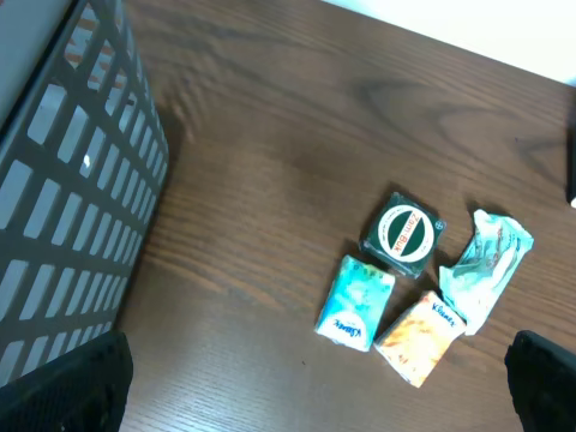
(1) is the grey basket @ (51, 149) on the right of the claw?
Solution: No.
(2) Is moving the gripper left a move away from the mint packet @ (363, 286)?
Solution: Yes.
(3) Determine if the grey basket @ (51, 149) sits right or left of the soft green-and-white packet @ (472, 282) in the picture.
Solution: Left.
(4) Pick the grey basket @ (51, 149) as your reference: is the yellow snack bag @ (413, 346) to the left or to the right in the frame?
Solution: Right.
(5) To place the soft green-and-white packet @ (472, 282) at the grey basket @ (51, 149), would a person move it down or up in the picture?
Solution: Up.
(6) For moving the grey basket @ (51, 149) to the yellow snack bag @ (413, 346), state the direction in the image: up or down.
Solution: Down.
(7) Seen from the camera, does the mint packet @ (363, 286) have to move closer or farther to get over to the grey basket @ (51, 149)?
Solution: Closer.
